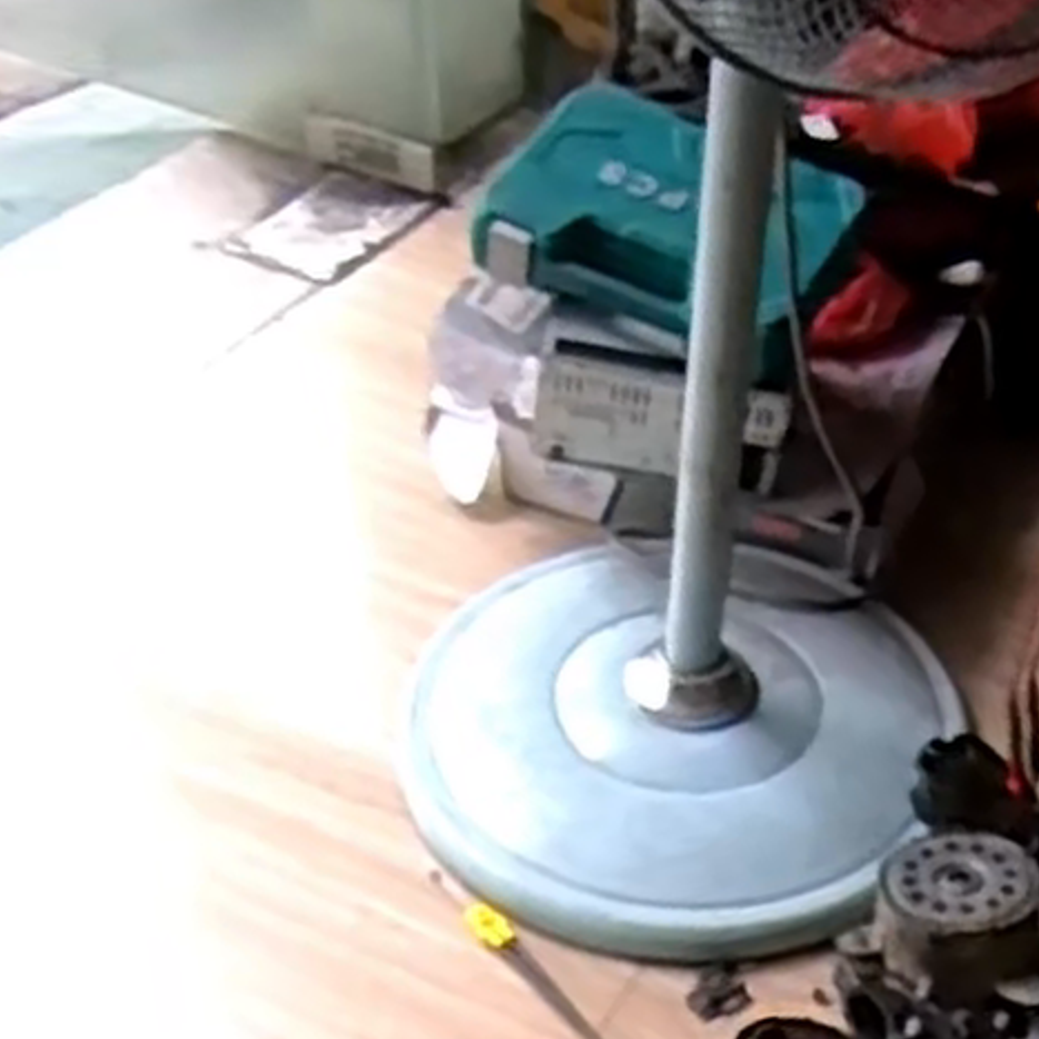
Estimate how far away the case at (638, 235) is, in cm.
120.7
